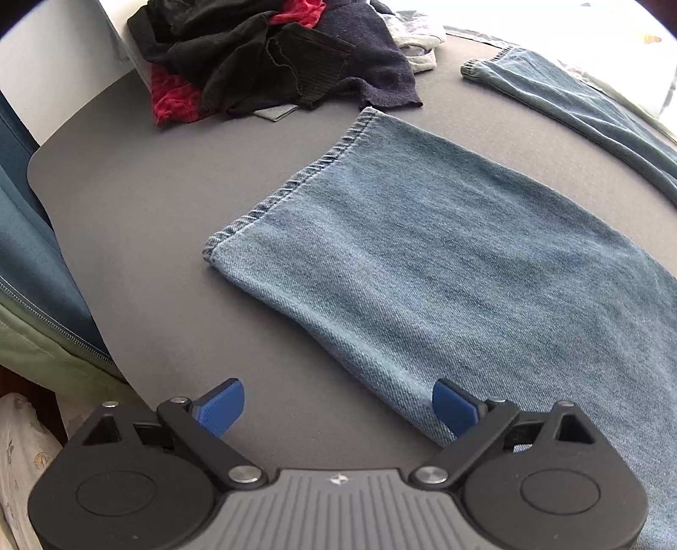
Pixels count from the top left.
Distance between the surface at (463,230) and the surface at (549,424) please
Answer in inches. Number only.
6.7
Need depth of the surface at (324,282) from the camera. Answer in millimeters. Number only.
211
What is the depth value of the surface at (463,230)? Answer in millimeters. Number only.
216
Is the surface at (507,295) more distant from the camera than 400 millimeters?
No
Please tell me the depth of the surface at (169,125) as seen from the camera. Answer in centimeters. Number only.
38.1
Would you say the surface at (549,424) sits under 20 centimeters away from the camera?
Yes
